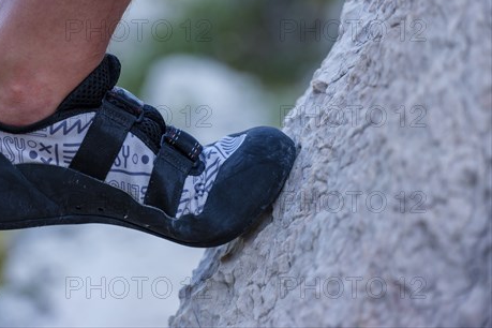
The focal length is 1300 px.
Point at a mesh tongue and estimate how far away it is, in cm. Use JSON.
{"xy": [98, 92], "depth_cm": 84.3}
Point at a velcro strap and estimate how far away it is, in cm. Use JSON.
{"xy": [103, 140], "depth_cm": 84.9}
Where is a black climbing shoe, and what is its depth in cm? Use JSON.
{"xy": [90, 162], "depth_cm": 84.9}
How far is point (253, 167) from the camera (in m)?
0.85
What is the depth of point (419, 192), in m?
0.75
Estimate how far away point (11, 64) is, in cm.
81.0
